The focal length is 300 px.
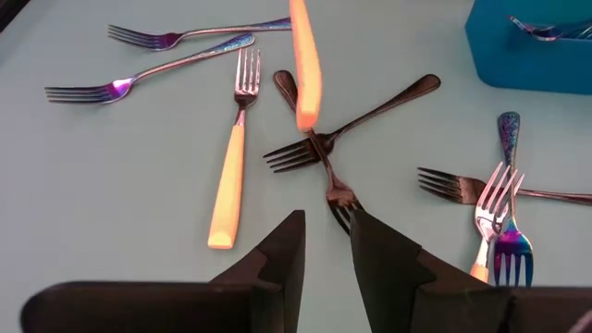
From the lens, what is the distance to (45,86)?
297 millimetres

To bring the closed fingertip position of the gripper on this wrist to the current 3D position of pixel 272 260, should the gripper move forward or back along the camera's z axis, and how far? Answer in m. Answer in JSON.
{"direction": "back", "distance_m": 0.042}

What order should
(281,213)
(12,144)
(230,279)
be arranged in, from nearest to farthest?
(230,279) → (281,213) → (12,144)

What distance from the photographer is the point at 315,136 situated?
27.4 centimetres

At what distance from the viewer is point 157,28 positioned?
34.1 cm

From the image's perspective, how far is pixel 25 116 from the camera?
0.279 metres

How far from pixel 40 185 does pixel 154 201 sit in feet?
0.322

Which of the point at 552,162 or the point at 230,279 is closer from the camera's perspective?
the point at 230,279

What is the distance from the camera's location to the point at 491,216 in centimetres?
24.2

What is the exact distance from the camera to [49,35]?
329 mm

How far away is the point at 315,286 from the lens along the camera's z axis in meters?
0.217

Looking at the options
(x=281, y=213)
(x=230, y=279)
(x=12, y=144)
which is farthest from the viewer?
(x=12, y=144)

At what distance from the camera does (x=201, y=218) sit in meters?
0.238

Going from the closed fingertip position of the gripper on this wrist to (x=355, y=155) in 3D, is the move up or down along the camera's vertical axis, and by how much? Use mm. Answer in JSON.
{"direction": "up", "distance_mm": 31}

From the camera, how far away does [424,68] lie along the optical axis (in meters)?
0.324

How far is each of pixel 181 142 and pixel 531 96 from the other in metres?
0.356

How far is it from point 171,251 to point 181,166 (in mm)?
74

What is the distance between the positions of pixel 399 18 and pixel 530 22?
0.507 feet

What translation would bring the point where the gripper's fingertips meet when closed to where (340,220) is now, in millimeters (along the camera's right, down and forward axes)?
(23, 22, 129)

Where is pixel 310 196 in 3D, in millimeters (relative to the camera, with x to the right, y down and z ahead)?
(10, 23, 250)

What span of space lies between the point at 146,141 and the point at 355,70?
22.0cm

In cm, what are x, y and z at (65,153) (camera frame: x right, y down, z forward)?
(-20.7, -1.4, 26.2)

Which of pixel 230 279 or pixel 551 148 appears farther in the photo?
pixel 551 148

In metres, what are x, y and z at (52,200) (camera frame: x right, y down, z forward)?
(-0.201, 0.025, 0.241)

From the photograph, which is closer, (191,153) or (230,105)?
(191,153)

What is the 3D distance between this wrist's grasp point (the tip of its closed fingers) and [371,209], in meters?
0.146

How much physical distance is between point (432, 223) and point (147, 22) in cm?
37.0
